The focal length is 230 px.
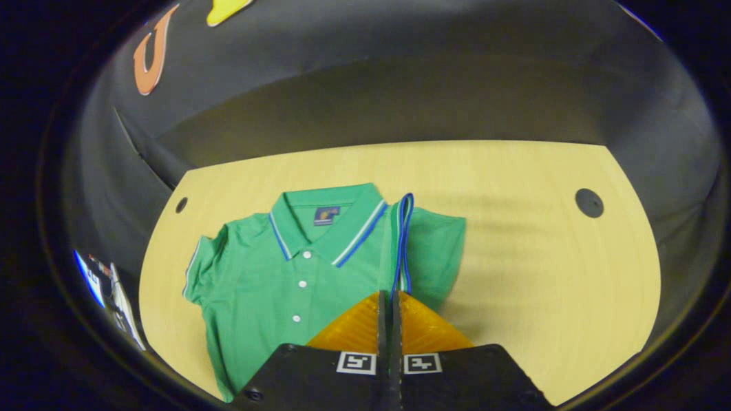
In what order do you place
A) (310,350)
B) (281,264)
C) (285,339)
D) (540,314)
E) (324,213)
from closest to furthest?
(310,350), (540,314), (285,339), (281,264), (324,213)

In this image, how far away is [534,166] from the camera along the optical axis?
0.256 m

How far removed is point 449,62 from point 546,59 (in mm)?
124

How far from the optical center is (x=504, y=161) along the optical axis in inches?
10.92

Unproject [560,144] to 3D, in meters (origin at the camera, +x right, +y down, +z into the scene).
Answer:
(0.341, -0.122, 0.261)

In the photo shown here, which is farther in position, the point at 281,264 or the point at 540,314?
the point at 281,264

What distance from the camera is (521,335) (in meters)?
0.143

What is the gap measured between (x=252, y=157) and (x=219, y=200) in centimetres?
13.2

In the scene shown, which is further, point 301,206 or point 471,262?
point 301,206

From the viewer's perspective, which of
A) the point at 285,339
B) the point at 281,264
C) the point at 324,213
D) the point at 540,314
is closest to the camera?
the point at 540,314

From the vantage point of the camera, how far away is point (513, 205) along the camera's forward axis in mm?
234

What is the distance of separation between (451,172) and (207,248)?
1.376 feet

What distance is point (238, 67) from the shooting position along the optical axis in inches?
8.51

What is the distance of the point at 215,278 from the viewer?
0.909 ft

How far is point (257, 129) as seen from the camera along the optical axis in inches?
13.70

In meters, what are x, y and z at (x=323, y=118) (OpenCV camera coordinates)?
(-0.068, -0.150, 0.310)

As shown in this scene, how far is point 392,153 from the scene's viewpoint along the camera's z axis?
346mm

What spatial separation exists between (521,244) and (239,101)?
0.461m

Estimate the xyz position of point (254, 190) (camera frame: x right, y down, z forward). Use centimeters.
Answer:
(-21.1, -3.0, 38.0)

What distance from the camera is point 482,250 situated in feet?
0.704

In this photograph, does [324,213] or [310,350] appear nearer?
[310,350]

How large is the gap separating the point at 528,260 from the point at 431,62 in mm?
276

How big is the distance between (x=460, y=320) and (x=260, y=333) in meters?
0.226
